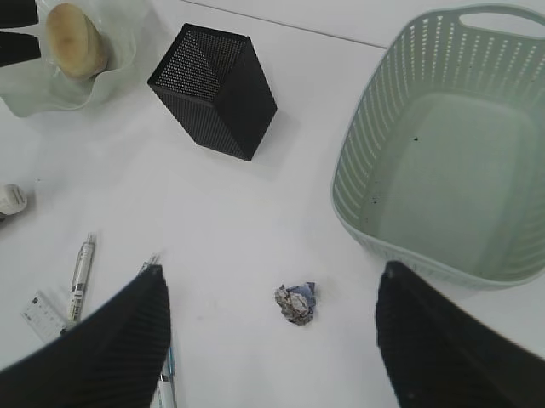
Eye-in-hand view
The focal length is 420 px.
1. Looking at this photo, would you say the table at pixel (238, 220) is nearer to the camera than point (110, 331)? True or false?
false
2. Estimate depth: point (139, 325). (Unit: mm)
96 mm
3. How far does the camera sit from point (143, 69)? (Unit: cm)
53.2 cm
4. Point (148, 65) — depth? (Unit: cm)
53.3 cm
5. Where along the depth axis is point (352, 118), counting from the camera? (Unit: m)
0.325 m
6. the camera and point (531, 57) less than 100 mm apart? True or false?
false
